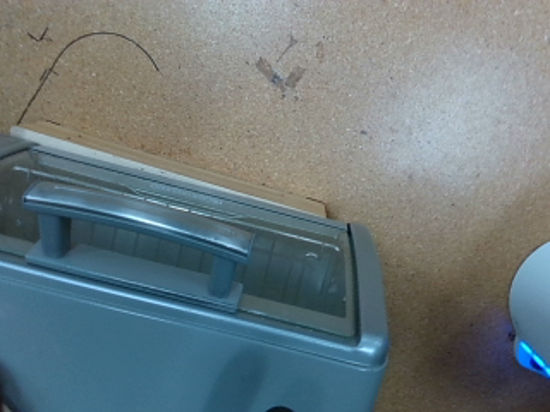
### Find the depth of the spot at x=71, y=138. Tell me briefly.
The spot at x=71, y=138 lies at roughly 50.3 cm from the camera.

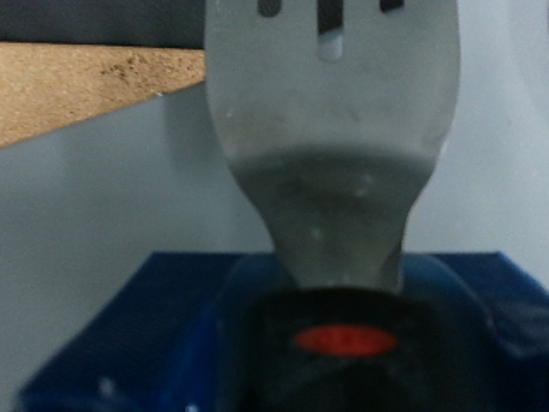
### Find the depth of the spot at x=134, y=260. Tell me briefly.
The spot at x=134, y=260 lies at roughly 11.0 cm from the camera.

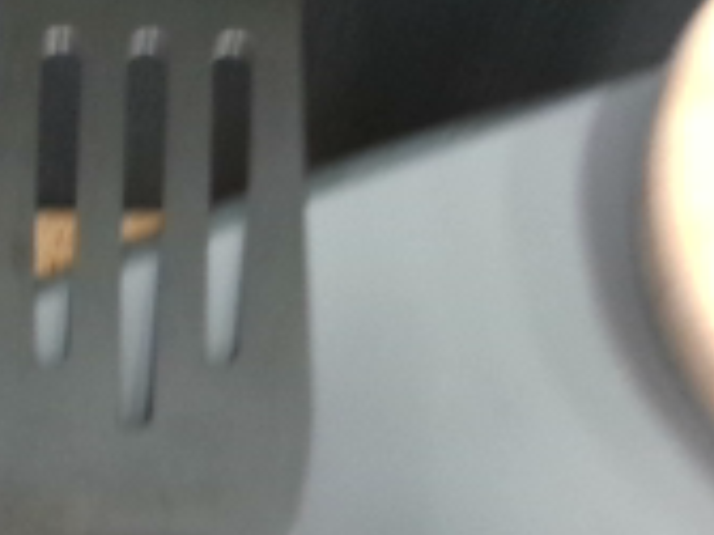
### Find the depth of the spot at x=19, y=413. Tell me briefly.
The spot at x=19, y=413 lies at roughly 15.2 cm from the camera.

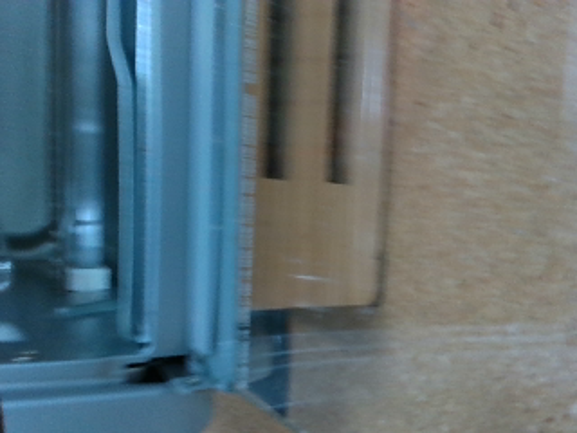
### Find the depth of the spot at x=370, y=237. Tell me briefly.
The spot at x=370, y=237 lies at roughly 20.1 cm from the camera.

